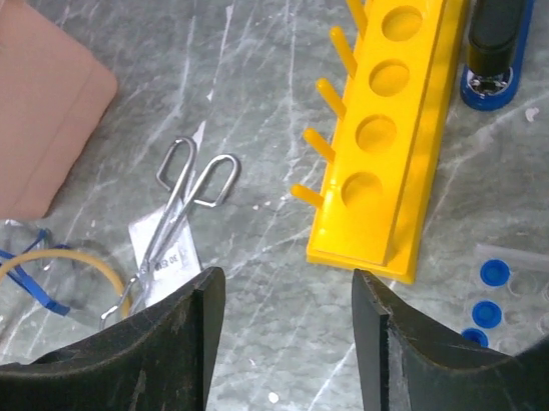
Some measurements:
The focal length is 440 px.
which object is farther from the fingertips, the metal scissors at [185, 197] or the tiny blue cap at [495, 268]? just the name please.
the metal scissors

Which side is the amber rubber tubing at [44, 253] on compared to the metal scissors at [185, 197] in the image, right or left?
left

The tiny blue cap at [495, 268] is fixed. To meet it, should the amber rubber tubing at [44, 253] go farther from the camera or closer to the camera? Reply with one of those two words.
closer

